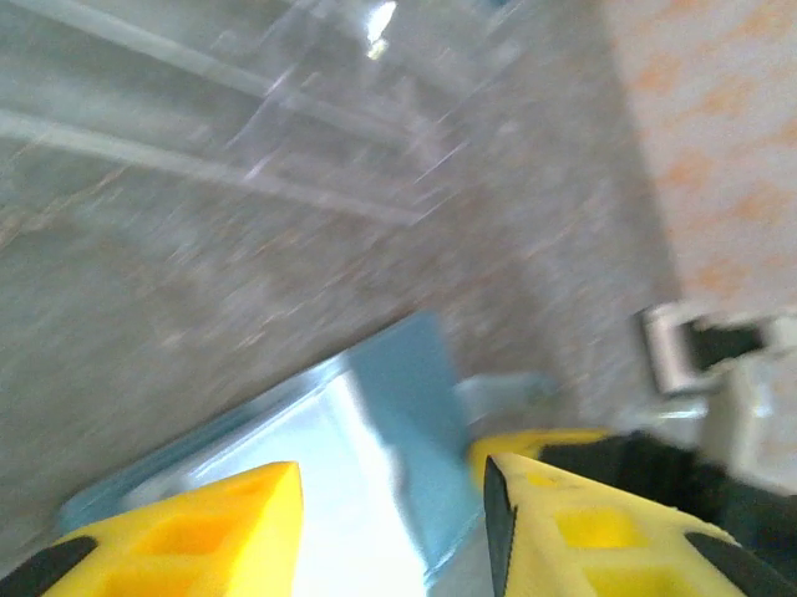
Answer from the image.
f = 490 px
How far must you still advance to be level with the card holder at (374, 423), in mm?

I'd say 92 millimetres.

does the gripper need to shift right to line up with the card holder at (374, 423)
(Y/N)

N

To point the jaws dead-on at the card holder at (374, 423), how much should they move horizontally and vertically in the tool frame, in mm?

It's 10 millimetres left and 63 millimetres down in the gripper's frame.

